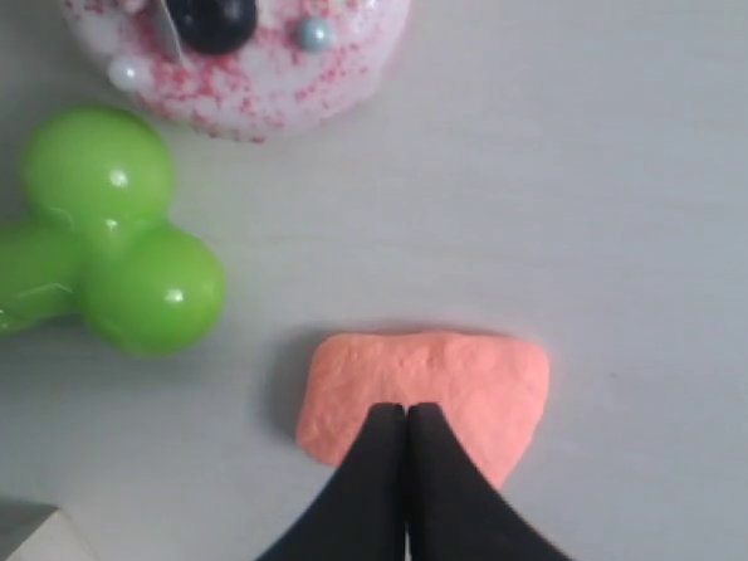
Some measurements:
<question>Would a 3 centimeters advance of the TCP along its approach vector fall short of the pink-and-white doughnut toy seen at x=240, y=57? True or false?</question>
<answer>False.</answer>
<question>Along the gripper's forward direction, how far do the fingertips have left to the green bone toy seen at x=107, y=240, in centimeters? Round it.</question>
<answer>3 centimeters.</answer>
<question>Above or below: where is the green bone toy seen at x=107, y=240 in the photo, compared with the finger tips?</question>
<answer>Above.</answer>
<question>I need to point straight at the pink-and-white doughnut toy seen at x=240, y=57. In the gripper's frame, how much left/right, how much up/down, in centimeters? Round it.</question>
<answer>3 centimeters left and 7 centimeters up.</answer>
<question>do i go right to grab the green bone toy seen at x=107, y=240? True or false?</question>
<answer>False.</answer>
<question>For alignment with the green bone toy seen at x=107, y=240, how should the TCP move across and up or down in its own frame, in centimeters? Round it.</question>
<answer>6 centimeters left and 3 centimeters up.</answer>
